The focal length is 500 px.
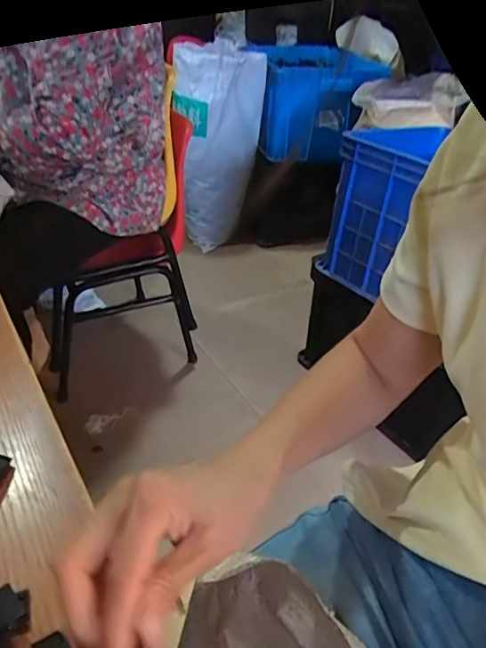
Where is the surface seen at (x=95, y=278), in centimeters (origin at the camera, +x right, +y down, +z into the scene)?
(-31.3, -9.7, 107.3)

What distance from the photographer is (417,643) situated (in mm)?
349

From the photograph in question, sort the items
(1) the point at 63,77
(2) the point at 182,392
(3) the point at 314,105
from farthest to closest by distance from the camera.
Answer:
(3) the point at 314,105 → (2) the point at 182,392 → (1) the point at 63,77

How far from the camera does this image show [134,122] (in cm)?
97.9

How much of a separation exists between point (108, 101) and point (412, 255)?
78.4 centimetres

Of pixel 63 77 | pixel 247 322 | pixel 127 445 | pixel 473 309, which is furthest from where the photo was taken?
pixel 247 322

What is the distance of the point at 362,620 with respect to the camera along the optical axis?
0.370 meters

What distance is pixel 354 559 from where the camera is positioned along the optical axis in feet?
1.309

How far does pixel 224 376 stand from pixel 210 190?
0.724 metres

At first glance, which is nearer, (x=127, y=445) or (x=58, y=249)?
(x=58, y=249)

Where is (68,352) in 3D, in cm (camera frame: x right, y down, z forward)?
(-38.9, 6.2, 112.3)

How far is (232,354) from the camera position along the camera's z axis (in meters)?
1.461

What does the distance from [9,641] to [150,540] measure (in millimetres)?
91

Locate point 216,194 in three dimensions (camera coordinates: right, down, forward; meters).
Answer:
(-0.093, -0.459, 1.791)

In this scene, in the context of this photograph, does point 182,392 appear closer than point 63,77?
No

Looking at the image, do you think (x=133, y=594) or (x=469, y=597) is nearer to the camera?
(x=133, y=594)

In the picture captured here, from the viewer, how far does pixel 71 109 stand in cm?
82.5

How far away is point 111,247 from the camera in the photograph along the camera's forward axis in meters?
1.015

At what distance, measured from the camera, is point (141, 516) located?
0.239m

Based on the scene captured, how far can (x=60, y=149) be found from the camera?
2.771 ft

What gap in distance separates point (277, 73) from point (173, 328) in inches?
38.00

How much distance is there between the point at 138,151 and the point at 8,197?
266 mm

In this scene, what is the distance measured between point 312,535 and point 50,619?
0.233 m
